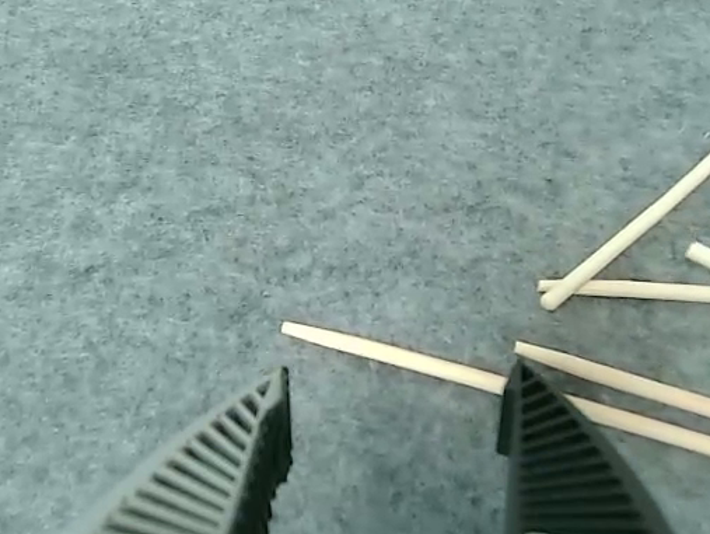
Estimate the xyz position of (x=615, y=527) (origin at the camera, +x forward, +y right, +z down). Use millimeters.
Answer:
(86, 36, 36)

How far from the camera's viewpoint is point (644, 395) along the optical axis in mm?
193

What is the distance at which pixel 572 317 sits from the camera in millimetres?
209

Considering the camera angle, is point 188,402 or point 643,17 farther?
point 643,17

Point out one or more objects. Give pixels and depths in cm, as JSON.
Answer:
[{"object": "long chopstick", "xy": [374, 351], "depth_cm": 19.6}]

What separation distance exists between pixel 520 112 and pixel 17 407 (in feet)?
0.65

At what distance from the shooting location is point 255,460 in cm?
10.3

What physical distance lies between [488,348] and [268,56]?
141 millimetres

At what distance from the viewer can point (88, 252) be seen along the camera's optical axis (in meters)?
0.21

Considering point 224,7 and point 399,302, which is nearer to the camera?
point 399,302

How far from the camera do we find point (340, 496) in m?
0.18

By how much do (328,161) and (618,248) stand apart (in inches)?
4.11

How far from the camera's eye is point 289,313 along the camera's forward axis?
20.5 cm

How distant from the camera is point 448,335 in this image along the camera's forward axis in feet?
0.66

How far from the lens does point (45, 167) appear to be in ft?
0.75

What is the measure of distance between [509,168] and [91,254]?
5.86 inches

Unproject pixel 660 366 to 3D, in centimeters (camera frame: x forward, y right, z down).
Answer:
(20.4, 9.8, 3.2)
